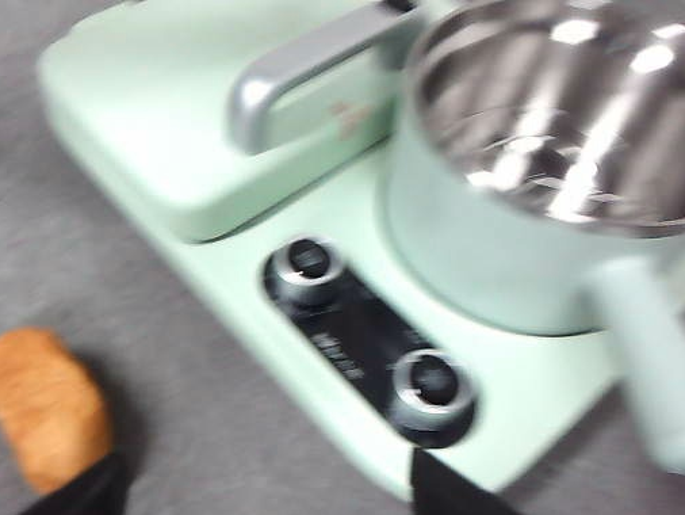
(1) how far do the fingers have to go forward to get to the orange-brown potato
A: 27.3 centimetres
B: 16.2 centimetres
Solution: B: 16.2 centimetres
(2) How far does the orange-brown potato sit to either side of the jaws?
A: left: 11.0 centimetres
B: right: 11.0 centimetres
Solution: A: left: 11.0 centimetres
